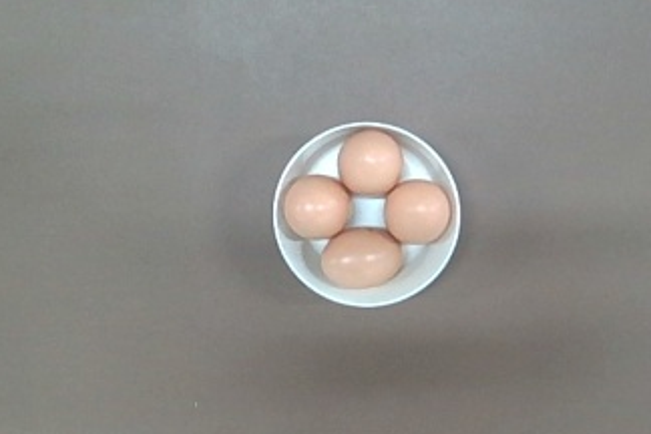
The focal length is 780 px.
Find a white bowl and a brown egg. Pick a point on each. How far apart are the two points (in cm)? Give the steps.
White bowl: pixel (318, 155), depth ≈ 52.0 cm
Brown egg: pixel (364, 256), depth ≈ 50.5 cm
Difference in the image plane ≈ 7.4 cm
Depth difference = 52.0 - 50.5 = 1.5 cm
Straight-line distance = √(difference in the image plane² + depth difference²) = √(7.4² + 1.5²) = 7.6 cm
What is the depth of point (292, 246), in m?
0.513
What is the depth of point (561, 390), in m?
0.566
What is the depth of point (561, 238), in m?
0.542
